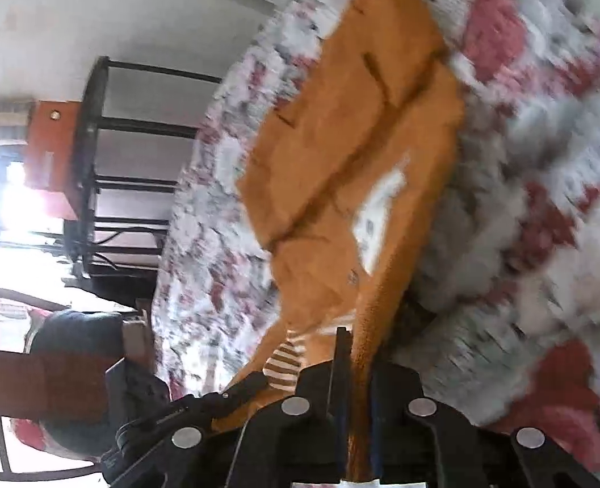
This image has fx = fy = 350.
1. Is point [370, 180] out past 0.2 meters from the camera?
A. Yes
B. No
A. Yes
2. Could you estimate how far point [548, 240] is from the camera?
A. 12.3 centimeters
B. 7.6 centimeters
A. 12.3 centimeters
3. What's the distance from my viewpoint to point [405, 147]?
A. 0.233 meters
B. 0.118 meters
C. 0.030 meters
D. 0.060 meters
A. 0.233 meters
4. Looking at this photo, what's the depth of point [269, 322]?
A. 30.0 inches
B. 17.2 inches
B. 17.2 inches
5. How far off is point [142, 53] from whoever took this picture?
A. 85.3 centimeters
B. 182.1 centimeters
A. 85.3 centimeters
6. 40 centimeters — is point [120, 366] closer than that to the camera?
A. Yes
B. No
A. Yes
